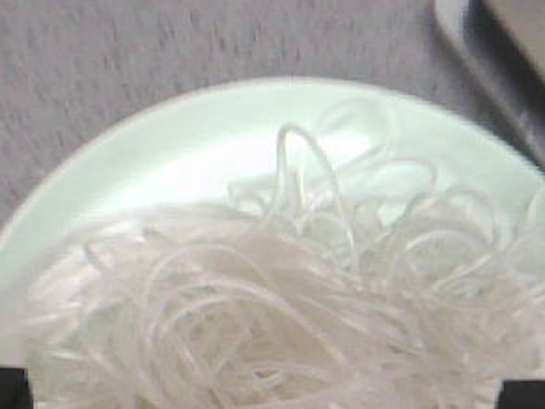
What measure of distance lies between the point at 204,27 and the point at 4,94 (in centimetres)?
7.2

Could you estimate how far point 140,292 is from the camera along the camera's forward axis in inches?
10.66

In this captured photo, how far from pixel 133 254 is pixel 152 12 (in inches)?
3.84

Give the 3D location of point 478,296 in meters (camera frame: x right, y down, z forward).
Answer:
(0.060, 0.027, 0.267)

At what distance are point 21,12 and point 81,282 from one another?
113 mm

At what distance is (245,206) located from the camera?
28.4cm

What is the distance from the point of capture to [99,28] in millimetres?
323

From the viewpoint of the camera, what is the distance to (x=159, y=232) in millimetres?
279

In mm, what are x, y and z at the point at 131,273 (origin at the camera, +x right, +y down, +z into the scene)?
(-42, 21, 274)

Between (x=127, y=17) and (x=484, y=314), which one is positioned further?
(x=127, y=17)

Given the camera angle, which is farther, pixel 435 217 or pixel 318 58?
pixel 318 58

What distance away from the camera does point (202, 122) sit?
0.28m

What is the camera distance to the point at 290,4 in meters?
0.33

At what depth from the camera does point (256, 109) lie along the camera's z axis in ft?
0.94

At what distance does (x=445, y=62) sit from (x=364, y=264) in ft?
0.27

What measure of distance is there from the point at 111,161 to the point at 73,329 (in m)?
0.05

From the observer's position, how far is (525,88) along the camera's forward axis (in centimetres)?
28.0

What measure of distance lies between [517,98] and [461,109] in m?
0.02

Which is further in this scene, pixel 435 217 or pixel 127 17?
pixel 127 17

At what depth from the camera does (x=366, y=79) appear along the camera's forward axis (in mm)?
311

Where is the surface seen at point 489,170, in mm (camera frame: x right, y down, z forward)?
(65, -10, 275)
